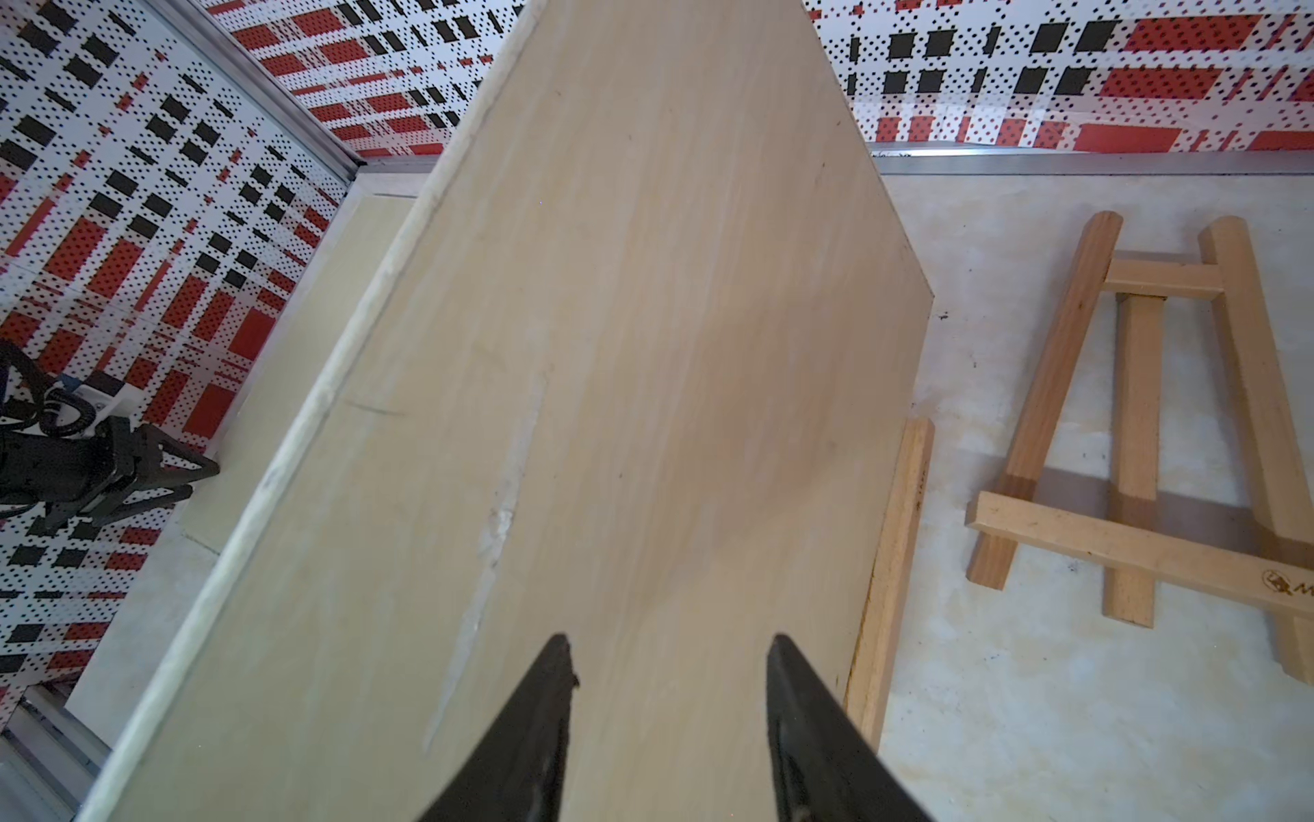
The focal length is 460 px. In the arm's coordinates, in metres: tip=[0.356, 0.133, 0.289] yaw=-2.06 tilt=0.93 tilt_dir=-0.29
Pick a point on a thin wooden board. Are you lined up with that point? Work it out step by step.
Thin wooden board: pixel (892, 569)
Where the gripper would land if lowered vertically: (732, 652)
Offset right in the image ≈ 0.090 m
Offset up in the image ≈ 0.042 m
Image right, in the arm's axes = (cos(yaw), sin(yaw)) = (cos(-2.06), sin(-2.06)) = (-0.470, -0.883)
Image up, in the arm's axes = (-sin(yaw), cos(yaw)) = (0.883, -0.470)
Move = offset right × image right + offset up × image up = 0.090 × (-0.470, -0.883) + 0.042 × (0.883, -0.470) = (-0.005, -0.099) m
New position = tip + move = (0.356, 0.133) + (-0.005, -0.099) = (0.351, 0.034) m
Distance to move = √((-0.005)² + (-0.099)²) = 0.099 m
Lined up (within 0.02 m)? 0.099 ≥ 0.02, so no
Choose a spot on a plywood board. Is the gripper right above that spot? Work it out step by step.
Plywood board: pixel (604, 440)
Where the gripper would land if lowered vertically: (732, 652)
Offset right in the image ≈ -0.025 m
Offset up in the image ≈ 0.057 m
Image right, in the arm's axes = (cos(yaw), sin(yaw)) = (cos(-2.06), sin(-2.06)) = (-0.470, -0.883)
Image up, in the arm's axes = (-sin(yaw), cos(yaw)) = (0.883, -0.470)
Move = offset right × image right + offset up × image up = -0.025 × (-0.470, -0.883) + 0.057 × (0.883, -0.470) = (0.062, -0.005) m
New position = tip + move = (0.356, 0.133) + (0.062, -0.005) = (0.418, 0.128) m
Distance to move = √(0.062² + (-0.005)²) = 0.062 m
Lined up (within 0.02 m)? 0.062 ≥ 0.02, so no
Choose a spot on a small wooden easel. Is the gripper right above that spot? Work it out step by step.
Small wooden easel: pixel (1106, 543)
Where the gripper would land if lowered vertically: (732, 652)
Offset right in the image ≈ 0.206 m
Offset up in the image ≈ 0.052 m
Image right, in the arm's axes = (cos(yaw), sin(yaw)) = (cos(-2.06), sin(-2.06)) = (-0.470, -0.883)
Image up, in the arm's axes = (-sin(yaw), cos(yaw)) = (0.883, -0.470)
Move = offset right × image right + offset up × image up = 0.206 × (-0.470, -0.883) + 0.052 × (0.883, -0.470) = (-0.051, -0.206) m
New position = tip + move = (0.356, 0.133) + (-0.051, -0.206) = (0.305, -0.073) m
Distance to move = √((-0.051)² + (-0.206)²) = 0.212 m
Lined up (within 0.02 m)? 0.212 ≥ 0.02, so no
